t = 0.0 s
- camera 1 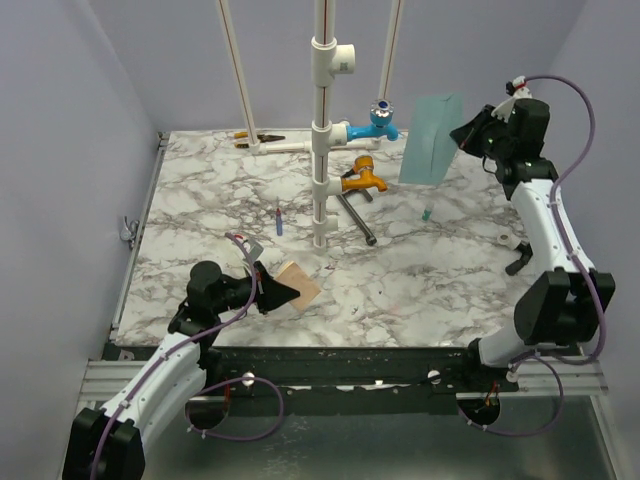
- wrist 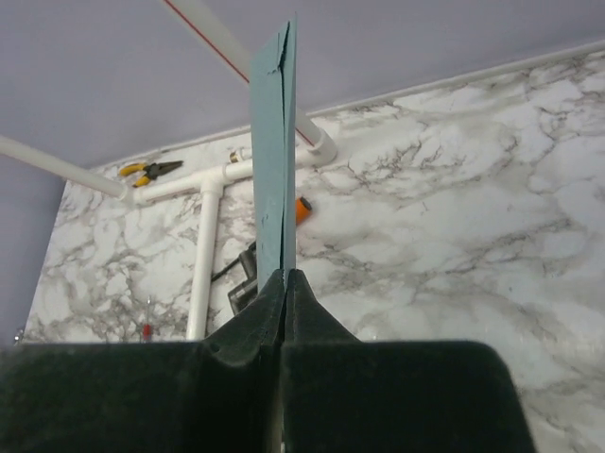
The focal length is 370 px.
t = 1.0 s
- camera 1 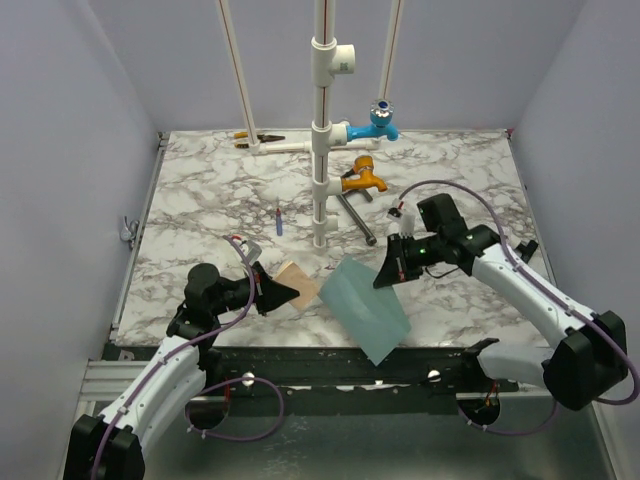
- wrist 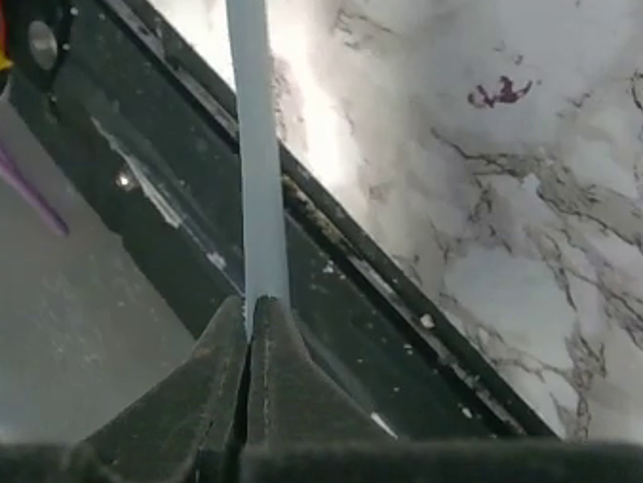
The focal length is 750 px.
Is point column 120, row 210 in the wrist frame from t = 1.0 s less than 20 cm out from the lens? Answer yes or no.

no

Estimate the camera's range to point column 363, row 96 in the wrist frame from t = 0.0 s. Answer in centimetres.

51.3 cm

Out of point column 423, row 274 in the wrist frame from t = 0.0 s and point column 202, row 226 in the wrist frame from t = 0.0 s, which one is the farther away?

point column 202, row 226 in the wrist frame from t = 0.0 s

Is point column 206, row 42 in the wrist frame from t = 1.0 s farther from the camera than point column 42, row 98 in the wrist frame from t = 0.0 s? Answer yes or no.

no

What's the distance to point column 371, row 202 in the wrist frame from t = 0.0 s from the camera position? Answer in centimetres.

46.1 cm

